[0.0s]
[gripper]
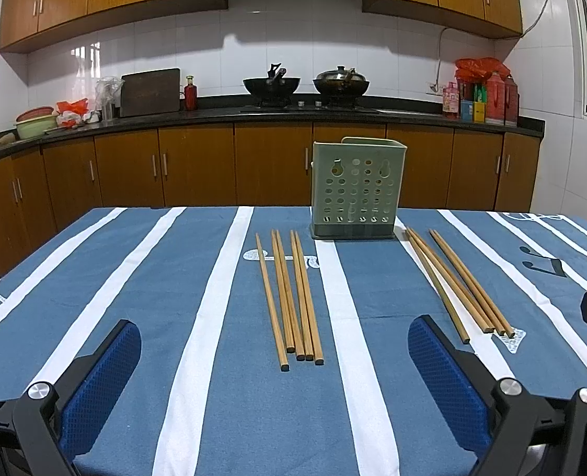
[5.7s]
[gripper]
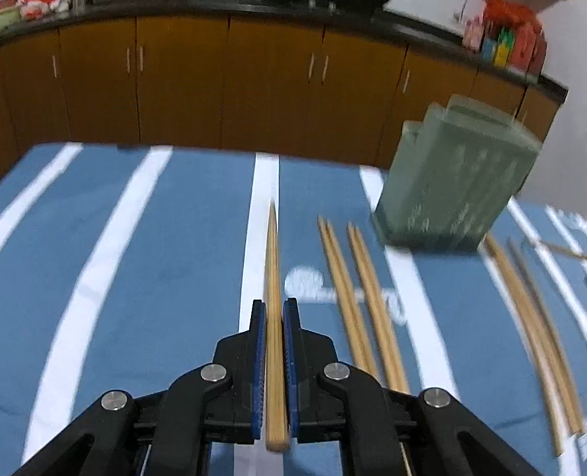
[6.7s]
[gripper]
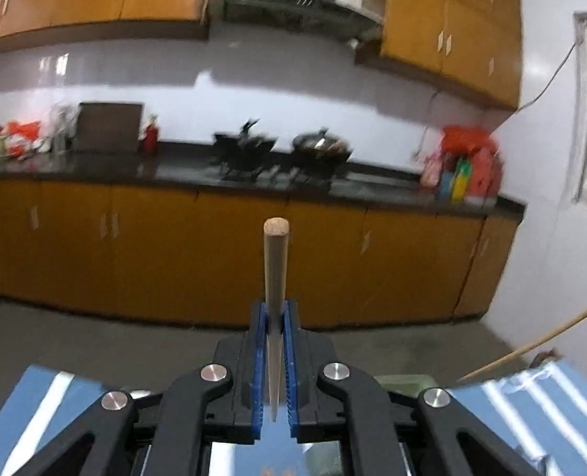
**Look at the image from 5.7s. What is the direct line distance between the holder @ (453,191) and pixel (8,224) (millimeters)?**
The straight-line distance between the holder @ (453,191) and pixel (8,224) is 436 mm.

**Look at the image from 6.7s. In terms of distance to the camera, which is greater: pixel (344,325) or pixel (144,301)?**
Comparing pixel (144,301) and pixel (344,325), the more distant object is pixel (344,325).

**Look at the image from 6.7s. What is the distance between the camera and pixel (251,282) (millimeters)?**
Pixel (251,282) is at a depth of 1487 mm.

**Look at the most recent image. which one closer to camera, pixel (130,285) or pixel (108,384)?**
Between pixel (130,285) and pixel (108,384), the lens is nearest to pixel (108,384).

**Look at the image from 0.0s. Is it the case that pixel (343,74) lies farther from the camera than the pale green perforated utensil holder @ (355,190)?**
yes

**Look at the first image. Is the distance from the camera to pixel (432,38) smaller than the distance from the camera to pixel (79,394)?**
no

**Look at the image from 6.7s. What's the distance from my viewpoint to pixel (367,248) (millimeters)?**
In camera coordinates, pixel (367,248) has a depth of 1554 mm.

